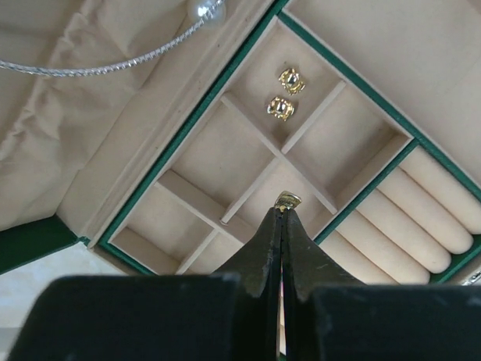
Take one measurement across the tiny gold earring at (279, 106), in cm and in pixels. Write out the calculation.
True size ≈ 1.3 cm
Edge pixels: (269, 102), (292, 113)
Size in the image = √((292 − 269)² + (113 − 102)²) = 25 px
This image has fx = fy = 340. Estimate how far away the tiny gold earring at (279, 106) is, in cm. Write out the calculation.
Distance = focal length × true size ÷ size in the image = 340 × 1.3 ÷ 25 = 17.7 cm
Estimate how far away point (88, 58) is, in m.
0.11
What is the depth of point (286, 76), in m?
0.16
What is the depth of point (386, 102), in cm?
15.2
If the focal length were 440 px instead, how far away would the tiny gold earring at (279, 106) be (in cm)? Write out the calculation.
Distance = focal length × true size ÷ size in the image = 440 × 1.3 ÷ 25 = 22.9 cm
